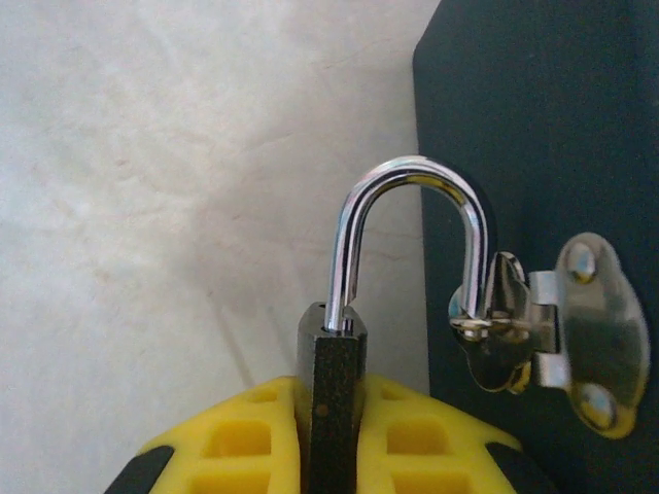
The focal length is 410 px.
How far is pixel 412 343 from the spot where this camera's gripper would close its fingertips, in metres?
0.028

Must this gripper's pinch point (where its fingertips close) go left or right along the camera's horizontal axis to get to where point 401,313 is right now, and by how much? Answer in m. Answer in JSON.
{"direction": "right", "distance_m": 0.020}

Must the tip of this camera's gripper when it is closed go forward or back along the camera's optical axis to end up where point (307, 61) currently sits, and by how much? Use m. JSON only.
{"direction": "forward", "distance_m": 0.021}

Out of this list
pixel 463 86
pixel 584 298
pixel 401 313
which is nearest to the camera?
pixel 584 298

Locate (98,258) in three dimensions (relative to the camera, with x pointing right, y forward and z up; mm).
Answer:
(-57, 101, -3)

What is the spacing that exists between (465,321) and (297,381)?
3.1 centimetres

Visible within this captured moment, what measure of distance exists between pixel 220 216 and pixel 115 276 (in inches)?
1.18

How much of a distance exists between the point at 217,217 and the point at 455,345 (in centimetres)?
6.6

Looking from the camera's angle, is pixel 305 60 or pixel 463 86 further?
pixel 305 60

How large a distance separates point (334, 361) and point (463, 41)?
73 mm

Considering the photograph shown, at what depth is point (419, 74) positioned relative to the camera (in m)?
0.112

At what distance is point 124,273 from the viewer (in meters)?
0.101

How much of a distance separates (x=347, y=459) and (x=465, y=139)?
66 mm

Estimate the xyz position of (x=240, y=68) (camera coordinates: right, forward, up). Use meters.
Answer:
(-0.023, 0.112, 0.050)

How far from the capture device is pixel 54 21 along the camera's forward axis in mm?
108

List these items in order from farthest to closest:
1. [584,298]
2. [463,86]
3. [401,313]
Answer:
1. [401,313]
2. [463,86]
3. [584,298]

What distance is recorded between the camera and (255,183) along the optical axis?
0.108 meters

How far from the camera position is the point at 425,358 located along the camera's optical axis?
0.348 ft

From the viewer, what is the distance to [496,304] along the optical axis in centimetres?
6.6

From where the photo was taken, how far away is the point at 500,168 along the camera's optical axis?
0.236ft

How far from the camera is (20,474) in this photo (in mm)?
93

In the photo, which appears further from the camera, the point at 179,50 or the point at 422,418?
the point at 179,50

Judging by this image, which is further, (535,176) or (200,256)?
(200,256)

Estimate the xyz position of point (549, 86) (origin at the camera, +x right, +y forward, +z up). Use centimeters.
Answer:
(3.4, 6.1, 2.5)

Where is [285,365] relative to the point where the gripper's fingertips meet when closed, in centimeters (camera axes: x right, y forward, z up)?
(-1.0, 0.9, 0.5)

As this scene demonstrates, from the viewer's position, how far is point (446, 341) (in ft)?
0.313

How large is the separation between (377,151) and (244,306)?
0.181 feet
